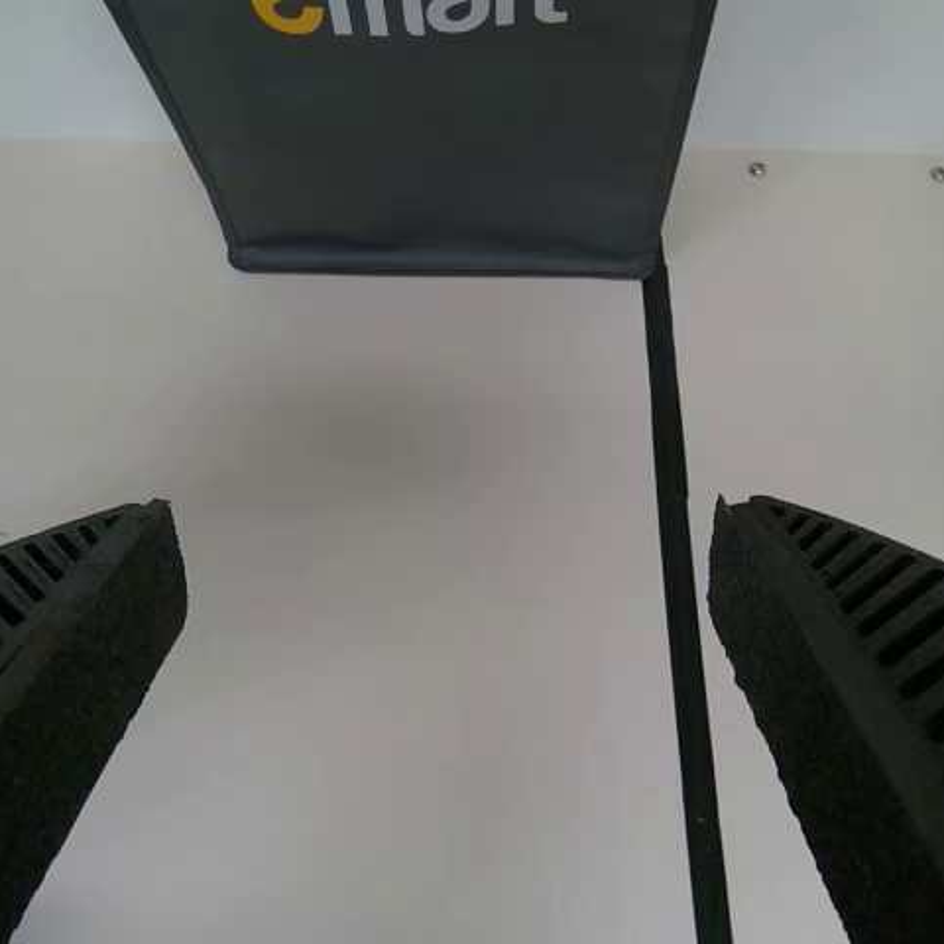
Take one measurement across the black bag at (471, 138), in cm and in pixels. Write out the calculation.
Actual size ~ 28.6 cm
Edges: (181, 138), (681, 138)
Apparent size = 681 - 181 = 500 px
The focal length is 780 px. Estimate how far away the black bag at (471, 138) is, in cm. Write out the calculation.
Distance = focal length * actual size / apparent size = 780 * 28.6 / 500 = 44.6 cm
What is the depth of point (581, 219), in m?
0.499
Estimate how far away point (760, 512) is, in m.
0.107
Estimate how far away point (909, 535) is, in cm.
46.0
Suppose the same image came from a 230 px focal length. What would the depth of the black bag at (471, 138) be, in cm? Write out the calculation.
Distance = focal length * actual size / apparent size = 230 * 28.6 / 500 = 13.2 cm
